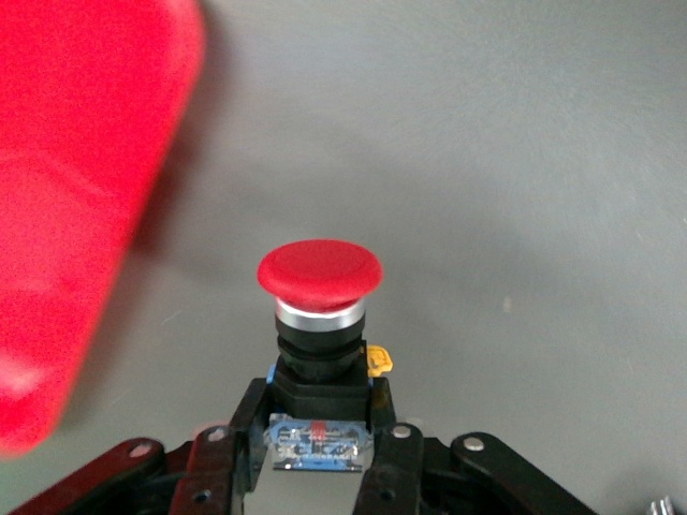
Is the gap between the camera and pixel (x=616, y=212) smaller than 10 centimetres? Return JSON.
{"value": false}
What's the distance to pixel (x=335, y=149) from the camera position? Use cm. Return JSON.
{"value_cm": 21.6}
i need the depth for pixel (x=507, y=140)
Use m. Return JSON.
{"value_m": 0.210}
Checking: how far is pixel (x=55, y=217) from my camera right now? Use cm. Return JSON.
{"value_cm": 23.7}
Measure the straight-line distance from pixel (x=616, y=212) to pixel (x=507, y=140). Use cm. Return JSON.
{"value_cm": 7.4}
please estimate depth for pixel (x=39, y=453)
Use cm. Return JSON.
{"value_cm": 32.3}
